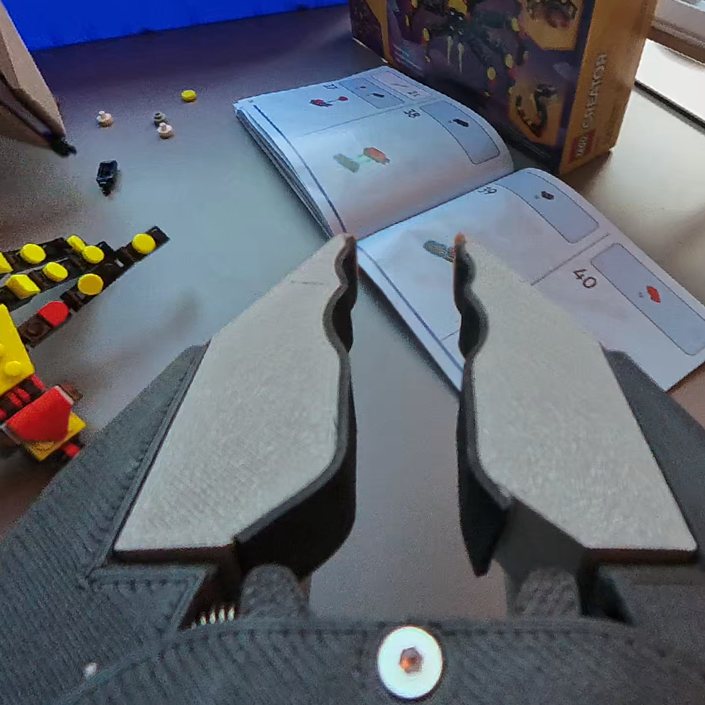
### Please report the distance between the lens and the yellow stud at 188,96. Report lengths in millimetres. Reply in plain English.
From the lens, the yellow stud at 188,96 is about 327 millimetres away.

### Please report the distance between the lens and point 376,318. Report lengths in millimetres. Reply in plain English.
From the lens, point 376,318 is about 224 millimetres away.

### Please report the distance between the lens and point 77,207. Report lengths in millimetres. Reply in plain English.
From the lens, point 77,207 is about 280 millimetres away.

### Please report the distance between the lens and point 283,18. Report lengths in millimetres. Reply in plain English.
From the lens, point 283,18 is about 386 millimetres away.

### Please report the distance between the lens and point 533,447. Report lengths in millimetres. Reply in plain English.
From the lens, point 533,447 is about 76 millimetres away.

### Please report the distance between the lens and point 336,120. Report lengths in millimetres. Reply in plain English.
From the lens, point 336,120 is about 276 millimetres away.

